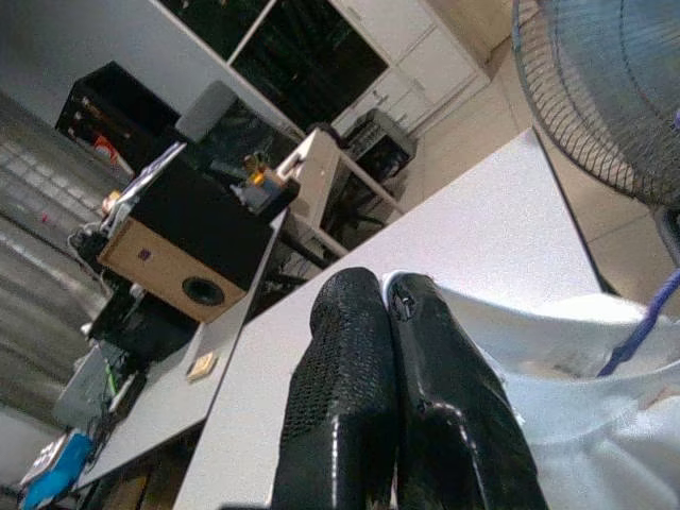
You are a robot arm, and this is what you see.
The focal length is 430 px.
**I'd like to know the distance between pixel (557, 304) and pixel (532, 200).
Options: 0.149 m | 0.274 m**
0.149 m

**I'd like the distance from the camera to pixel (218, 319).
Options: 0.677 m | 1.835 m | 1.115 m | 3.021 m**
1.115 m

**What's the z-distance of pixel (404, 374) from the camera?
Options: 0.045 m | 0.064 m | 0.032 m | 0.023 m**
0.064 m

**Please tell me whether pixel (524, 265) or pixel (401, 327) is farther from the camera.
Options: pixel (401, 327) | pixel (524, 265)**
pixel (524, 265)

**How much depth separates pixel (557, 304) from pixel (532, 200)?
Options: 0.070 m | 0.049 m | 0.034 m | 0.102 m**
0.102 m

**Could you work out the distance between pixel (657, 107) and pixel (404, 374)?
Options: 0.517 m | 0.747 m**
0.517 m

